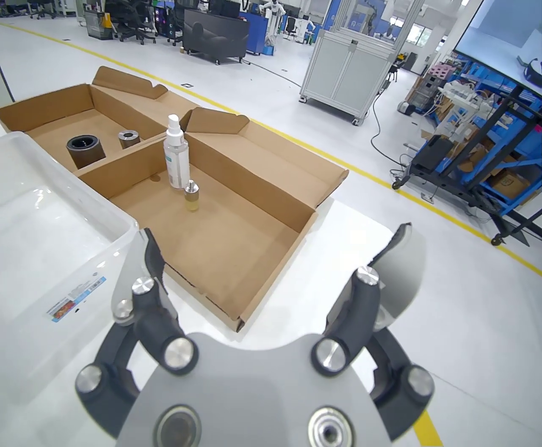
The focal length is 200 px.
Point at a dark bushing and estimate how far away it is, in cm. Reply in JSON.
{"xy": [85, 149], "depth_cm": 33.4}
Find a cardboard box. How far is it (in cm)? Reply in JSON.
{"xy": [262, 186], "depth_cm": 39.1}
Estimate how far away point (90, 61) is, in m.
2.335
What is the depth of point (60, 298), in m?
0.191
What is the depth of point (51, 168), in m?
0.282
